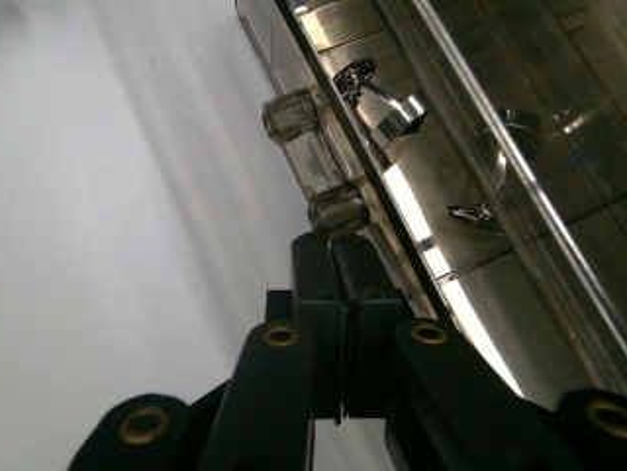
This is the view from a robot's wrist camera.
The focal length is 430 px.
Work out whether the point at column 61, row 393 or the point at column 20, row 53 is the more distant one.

The point at column 20, row 53.

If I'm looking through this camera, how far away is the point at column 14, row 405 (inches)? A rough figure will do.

6 in.

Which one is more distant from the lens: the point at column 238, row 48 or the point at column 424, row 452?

The point at column 238, row 48.

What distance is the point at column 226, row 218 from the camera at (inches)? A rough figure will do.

7 in.

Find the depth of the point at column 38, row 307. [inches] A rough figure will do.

7 in.

